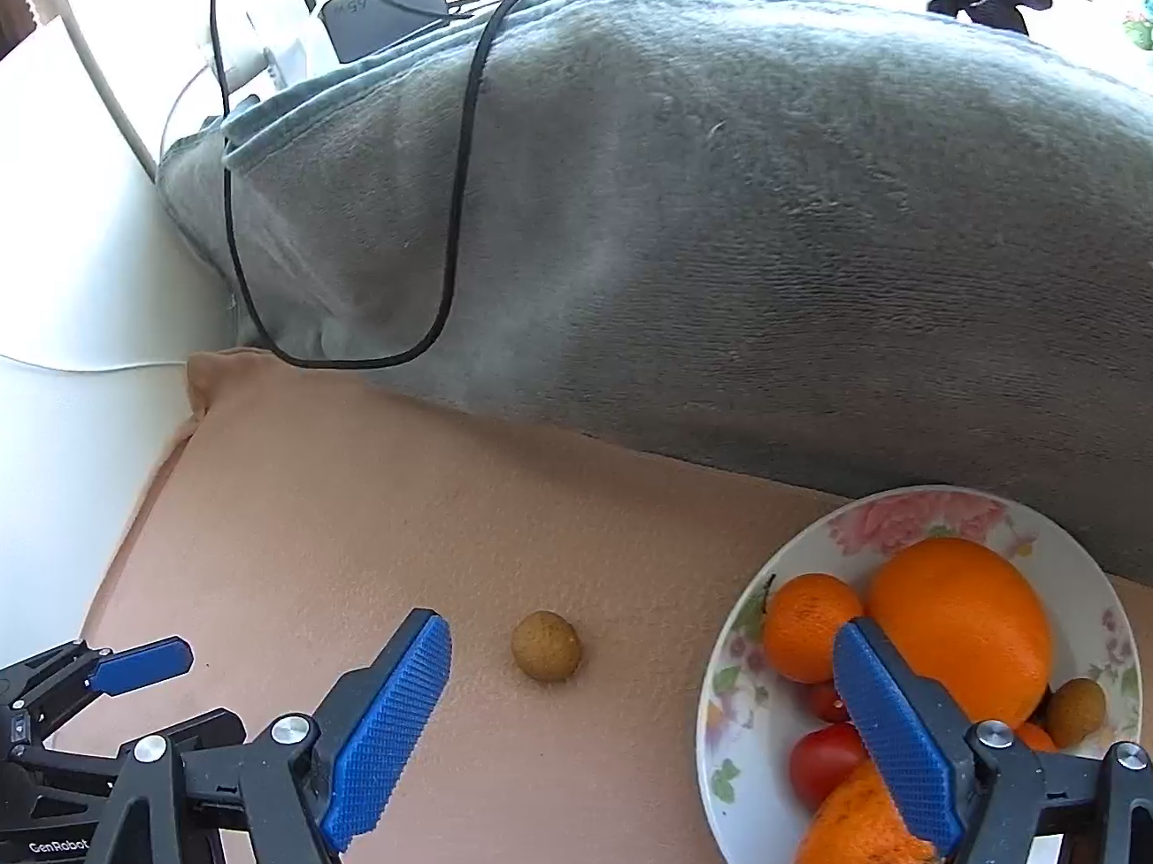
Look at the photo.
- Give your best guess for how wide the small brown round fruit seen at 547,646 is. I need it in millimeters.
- 30 millimeters
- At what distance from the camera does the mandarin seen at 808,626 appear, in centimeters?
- 15.6 centimeters
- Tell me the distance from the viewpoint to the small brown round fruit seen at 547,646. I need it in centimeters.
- 19.8 centimeters
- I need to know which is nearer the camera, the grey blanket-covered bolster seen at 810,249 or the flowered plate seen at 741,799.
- the grey blanket-covered bolster
